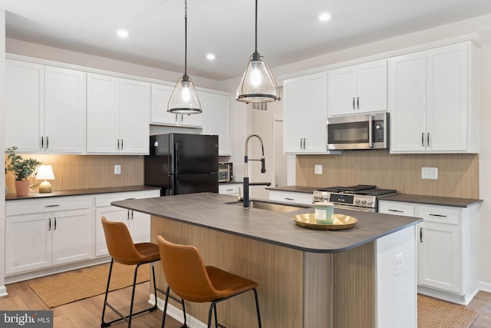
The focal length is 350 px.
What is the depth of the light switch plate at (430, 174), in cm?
374.8
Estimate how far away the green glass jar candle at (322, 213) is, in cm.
194.0
